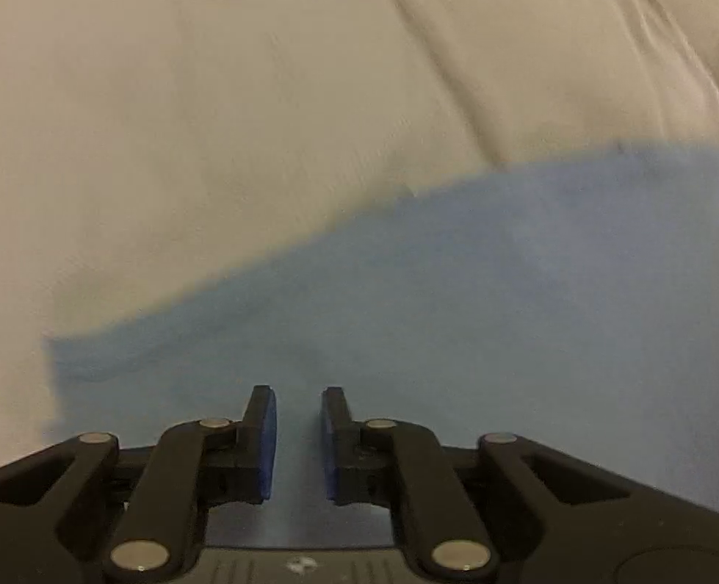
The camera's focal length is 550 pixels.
**Measure the spot at pixel (107,17) to the spot at pixel (6,444), straight line. Answer in m. A rough figure will do.**
Approximately 0.22 meters.

**farther from camera: the spot at pixel (241,189) or the spot at pixel (6,444)?**
The spot at pixel (241,189).

**How far away does the spot at pixel (231,435) sit from the point where this was shot, in m? A rough figure will do.**
Approximately 0.10 meters.

**Need depth of the spot at pixel (618,419) from the camera. Answer in m. A rough figure will do.**
Approximately 0.22 meters.

**What's the camera depth reading for the spot at pixel (627,54), in m? A rough figure will do.**
Approximately 0.37 meters.

